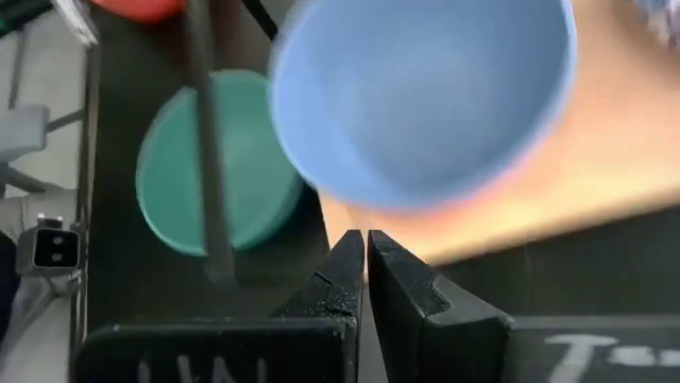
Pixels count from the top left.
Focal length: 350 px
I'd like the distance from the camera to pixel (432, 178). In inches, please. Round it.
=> 7 in.
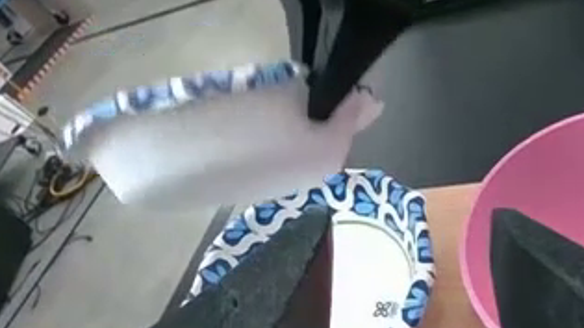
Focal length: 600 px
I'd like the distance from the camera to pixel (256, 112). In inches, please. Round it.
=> 11 in.
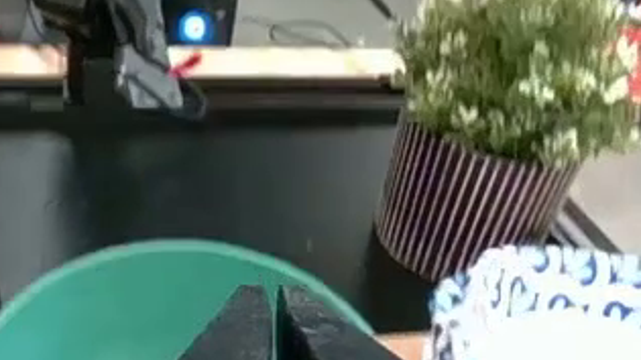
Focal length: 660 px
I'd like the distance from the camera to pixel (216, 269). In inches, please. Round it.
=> 10 in.
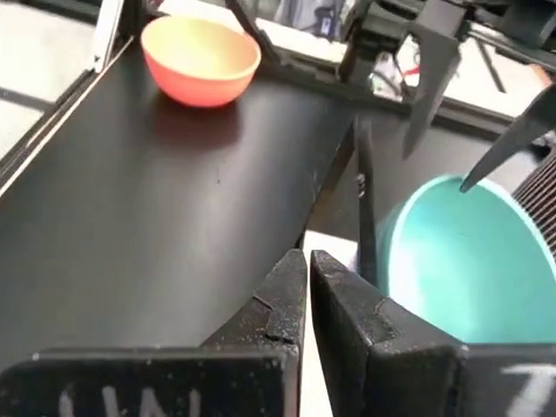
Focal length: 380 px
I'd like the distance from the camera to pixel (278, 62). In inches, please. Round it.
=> 23 in.
